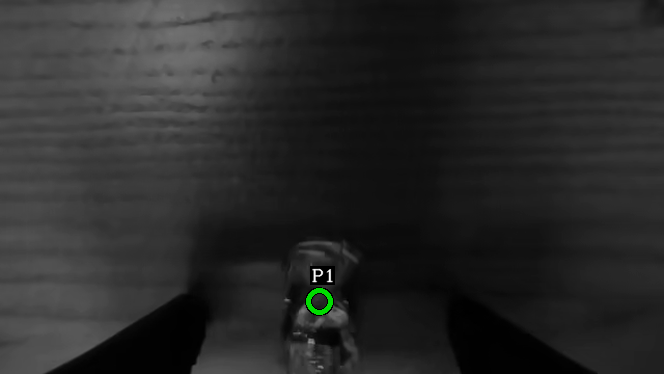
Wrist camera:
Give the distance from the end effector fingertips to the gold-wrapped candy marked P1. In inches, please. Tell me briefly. About 0.5 inches from the gold-wrapped candy marked P1.
